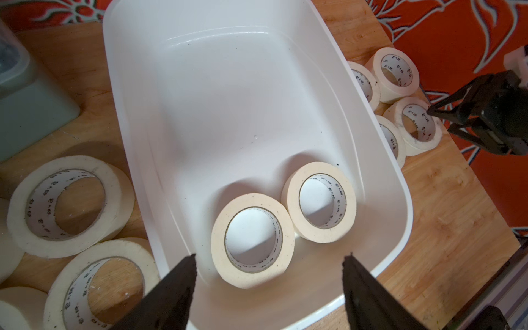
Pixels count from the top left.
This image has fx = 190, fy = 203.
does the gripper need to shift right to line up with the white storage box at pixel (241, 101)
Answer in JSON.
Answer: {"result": false}
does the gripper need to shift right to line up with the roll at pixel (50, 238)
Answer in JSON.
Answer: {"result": false}
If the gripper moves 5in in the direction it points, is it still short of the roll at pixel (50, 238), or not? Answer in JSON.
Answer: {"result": false}
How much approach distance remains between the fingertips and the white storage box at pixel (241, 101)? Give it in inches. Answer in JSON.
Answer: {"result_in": 11.5}
